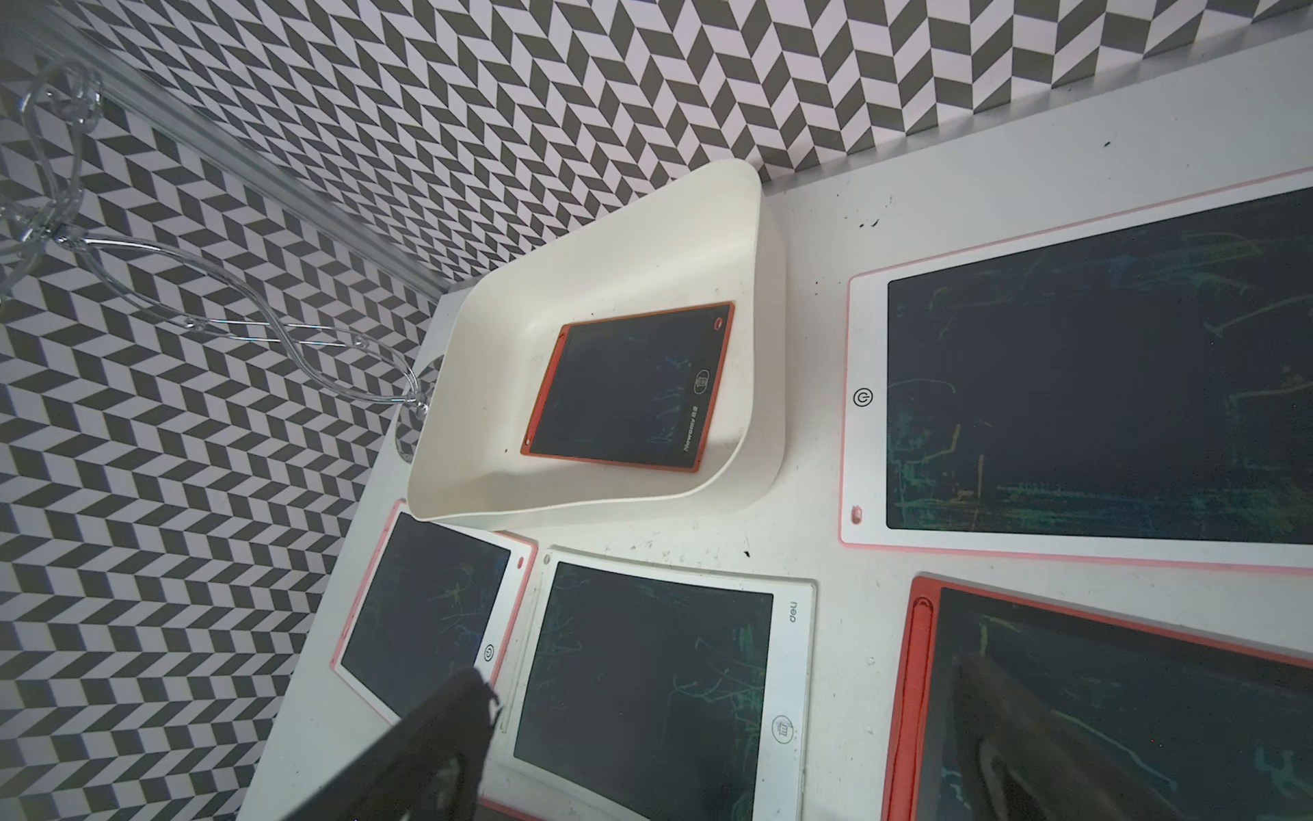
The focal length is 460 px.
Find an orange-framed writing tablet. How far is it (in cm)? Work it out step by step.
Position in the image: (624, 387)
Opposite edges: (617, 463), (635, 315)
Apparent size = sqrt((635 - 617)^2 + (463 - 315)^2) = 149 px
True size ≈ 14.4 cm
Distance from the camera = focal length * true size / apparent size = 460 * 14.4 / 149 = 44.5 cm
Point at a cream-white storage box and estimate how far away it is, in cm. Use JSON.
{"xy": [624, 235], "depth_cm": 43.2}
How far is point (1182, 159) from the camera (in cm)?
27.3
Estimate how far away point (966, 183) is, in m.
0.339
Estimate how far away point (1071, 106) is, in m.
0.322
